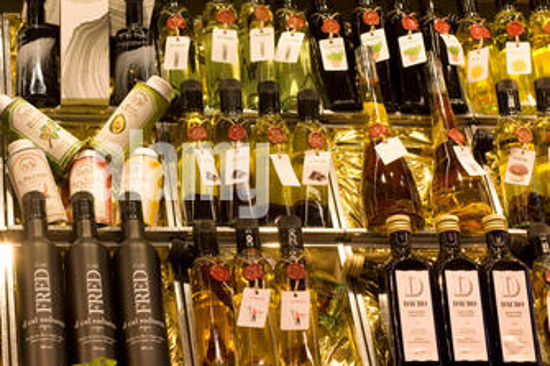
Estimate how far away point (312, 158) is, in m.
2.98
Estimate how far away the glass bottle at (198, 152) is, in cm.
299.6
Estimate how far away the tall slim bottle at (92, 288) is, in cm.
262.9
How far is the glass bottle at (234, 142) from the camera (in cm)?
299.0
